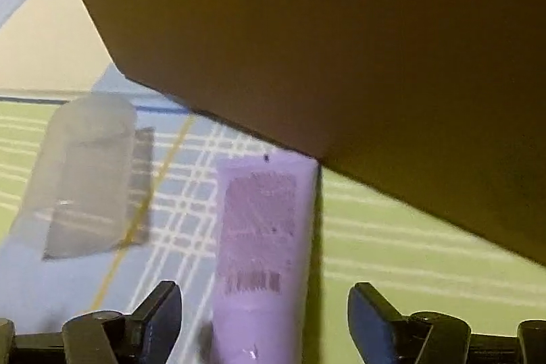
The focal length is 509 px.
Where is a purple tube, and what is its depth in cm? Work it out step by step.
Pixel: (263, 266)
Opposite edges: (214, 275), (307, 281)
Size in the image = √((307 − 214)² + (281 − 275)²) = 93 px
Real size ≈ 2.7 cm
Depth = focal length × real size ÷ size in the image = 509 × 2.7 ÷ 93 = 14.8 cm
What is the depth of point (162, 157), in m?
0.241
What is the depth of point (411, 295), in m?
0.173
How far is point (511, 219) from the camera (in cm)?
15.8
